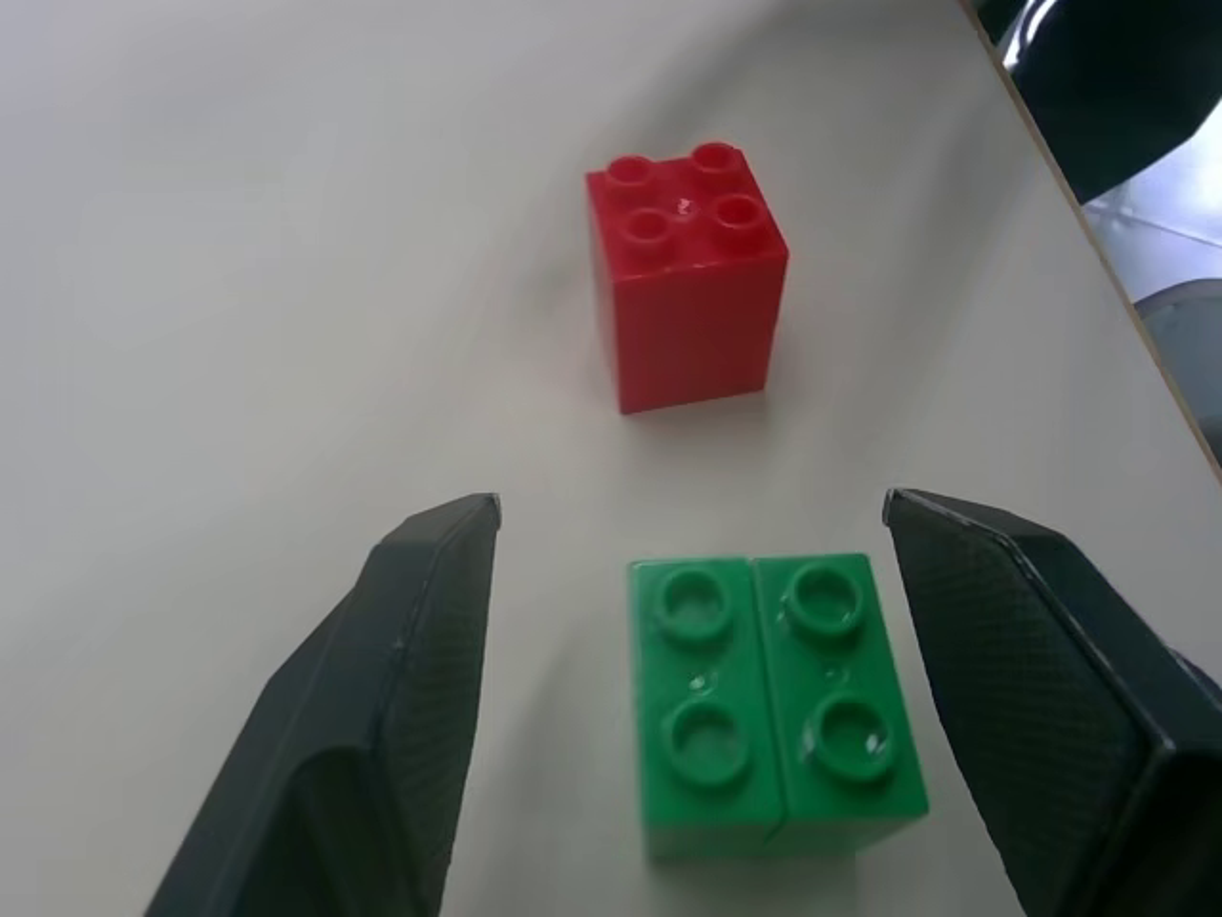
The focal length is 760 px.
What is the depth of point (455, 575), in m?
0.082
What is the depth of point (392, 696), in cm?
6.2
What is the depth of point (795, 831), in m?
0.089
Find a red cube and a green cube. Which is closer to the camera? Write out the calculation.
Red cube: at (686, 295), depth ≈ 13.2 cm
Green cube: at (781, 698), depth ≈ 9.0 cm
Comparison: 9.0 < 13.2
Closer: green cube
